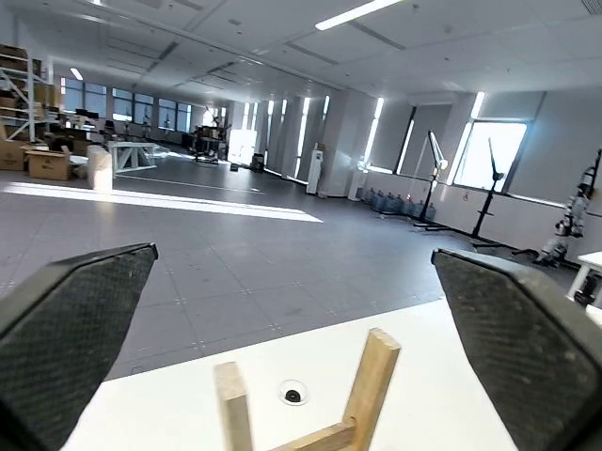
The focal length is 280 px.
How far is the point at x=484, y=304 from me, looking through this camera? 7.1 cm
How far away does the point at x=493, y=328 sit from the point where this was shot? 6.7 cm
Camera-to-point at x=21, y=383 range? 4.7 cm
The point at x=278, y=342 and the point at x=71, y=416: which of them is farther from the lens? the point at x=278, y=342
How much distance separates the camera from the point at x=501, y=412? 6.3 cm
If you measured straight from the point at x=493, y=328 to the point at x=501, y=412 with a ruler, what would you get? 1.8 cm
